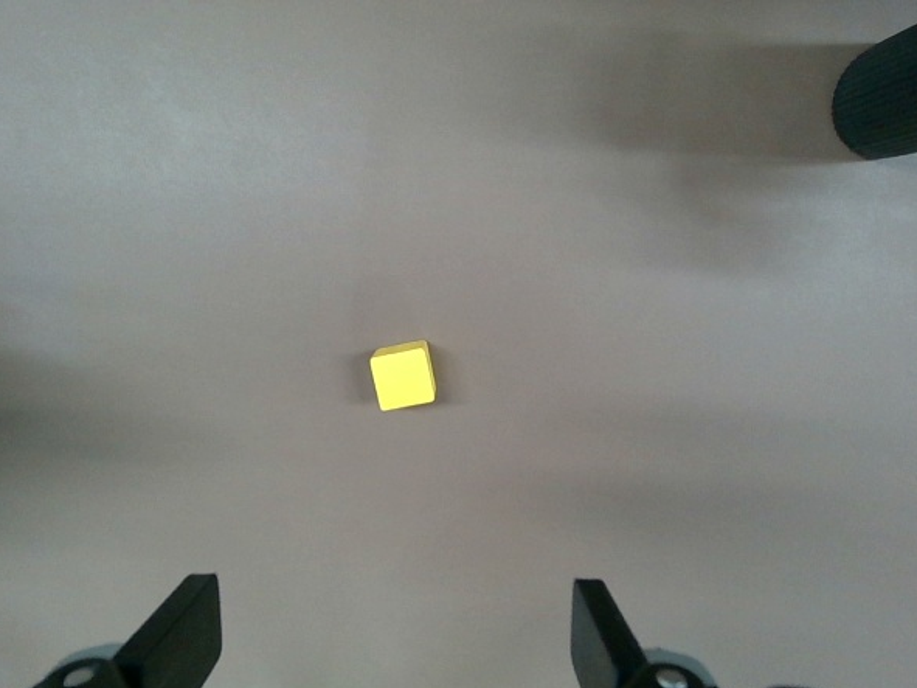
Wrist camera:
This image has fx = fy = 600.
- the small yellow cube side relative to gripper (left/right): left
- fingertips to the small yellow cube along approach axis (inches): 14.4
